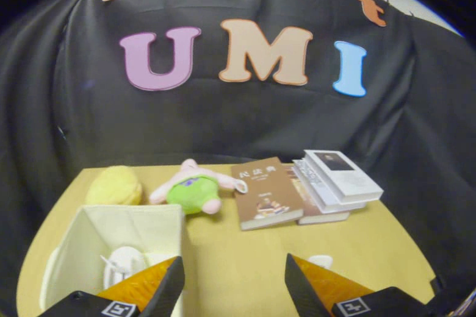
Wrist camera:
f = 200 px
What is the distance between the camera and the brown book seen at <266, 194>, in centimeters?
Around 53.6 cm.

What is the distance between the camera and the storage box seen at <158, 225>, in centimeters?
Around 33.4 cm.

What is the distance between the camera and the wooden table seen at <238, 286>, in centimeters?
Around 35.8 cm.

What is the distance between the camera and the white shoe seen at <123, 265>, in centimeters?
Around 30.7 cm.

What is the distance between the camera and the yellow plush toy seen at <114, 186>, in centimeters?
Around 47.0 cm.

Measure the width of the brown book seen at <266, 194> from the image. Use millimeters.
Looks like 166 mm.

